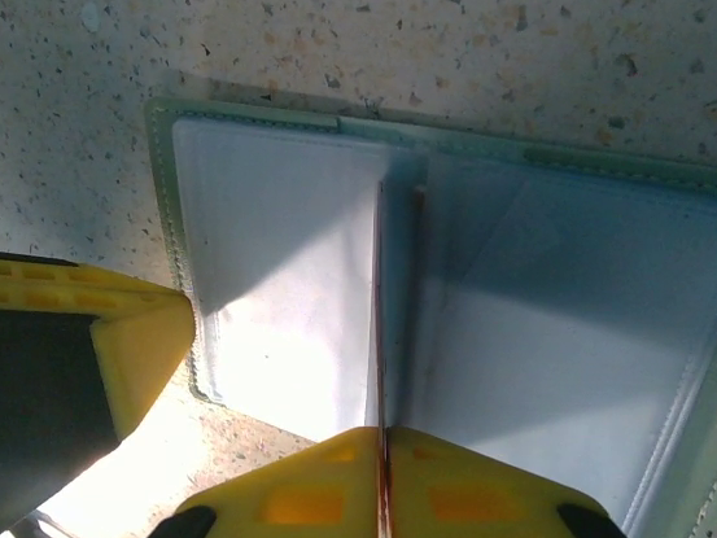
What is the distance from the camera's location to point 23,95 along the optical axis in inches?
6.88

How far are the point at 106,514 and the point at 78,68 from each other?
0.228 metres

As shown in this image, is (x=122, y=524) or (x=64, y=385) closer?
(x=64, y=385)

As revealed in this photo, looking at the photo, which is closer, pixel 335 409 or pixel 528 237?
pixel 528 237

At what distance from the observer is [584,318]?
0.349 feet

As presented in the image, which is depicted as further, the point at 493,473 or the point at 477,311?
the point at 477,311

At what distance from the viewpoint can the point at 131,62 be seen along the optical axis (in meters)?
0.147

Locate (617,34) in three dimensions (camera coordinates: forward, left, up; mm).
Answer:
(91, -48, 44)

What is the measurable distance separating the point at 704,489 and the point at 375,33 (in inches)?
4.91

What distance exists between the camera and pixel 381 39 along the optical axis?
0.112 m

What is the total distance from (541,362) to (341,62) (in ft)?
0.274

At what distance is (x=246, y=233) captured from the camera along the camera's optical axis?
0.143 m

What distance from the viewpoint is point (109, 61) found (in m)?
0.151

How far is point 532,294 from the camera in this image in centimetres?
11.0

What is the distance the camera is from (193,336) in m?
0.158

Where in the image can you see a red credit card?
[380, 298]

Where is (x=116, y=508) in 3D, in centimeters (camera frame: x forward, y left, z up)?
(26.5, 12.5, -12.4)

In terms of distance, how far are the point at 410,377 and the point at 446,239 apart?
0.041m
